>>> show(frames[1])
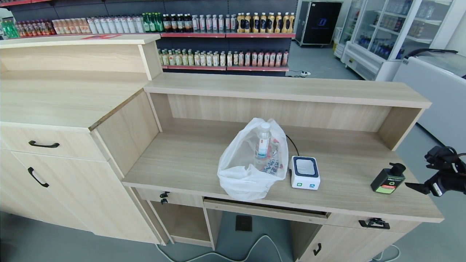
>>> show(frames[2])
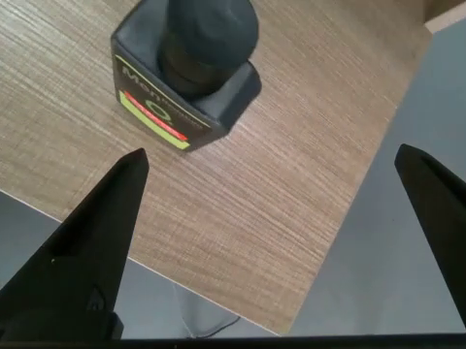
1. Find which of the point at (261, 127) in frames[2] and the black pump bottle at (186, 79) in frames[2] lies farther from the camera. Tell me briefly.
The point at (261, 127) in frames[2] is farther.
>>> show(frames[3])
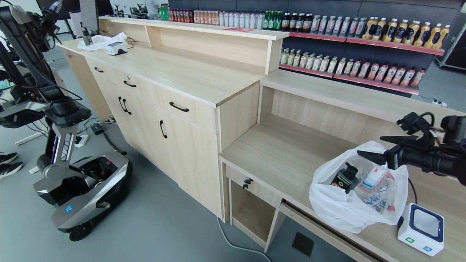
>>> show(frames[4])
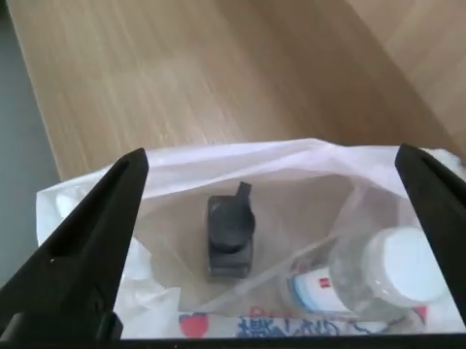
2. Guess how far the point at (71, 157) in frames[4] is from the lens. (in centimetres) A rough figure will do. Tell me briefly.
That's 35 centimetres.
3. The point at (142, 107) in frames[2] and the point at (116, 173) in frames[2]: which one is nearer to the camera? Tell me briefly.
That would be the point at (116, 173) in frames[2].
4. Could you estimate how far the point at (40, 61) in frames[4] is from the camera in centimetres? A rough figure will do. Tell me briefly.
That's 40 centimetres.
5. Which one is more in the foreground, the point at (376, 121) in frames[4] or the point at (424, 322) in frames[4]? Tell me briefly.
The point at (424, 322) in frames[4].
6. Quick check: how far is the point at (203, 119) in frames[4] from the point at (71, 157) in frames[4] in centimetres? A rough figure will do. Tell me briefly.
About 15 centimetres, straight-line.
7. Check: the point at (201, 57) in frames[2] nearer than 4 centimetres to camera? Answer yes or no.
no
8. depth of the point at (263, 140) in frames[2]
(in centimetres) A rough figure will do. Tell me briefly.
The camera is 24 centimetres from the point at (263, 140) in frames[2].
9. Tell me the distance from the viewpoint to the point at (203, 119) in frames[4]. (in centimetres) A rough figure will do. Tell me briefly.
Approximately 38 centimetres.
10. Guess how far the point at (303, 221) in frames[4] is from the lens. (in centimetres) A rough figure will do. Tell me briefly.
34 centimetres from the camera.
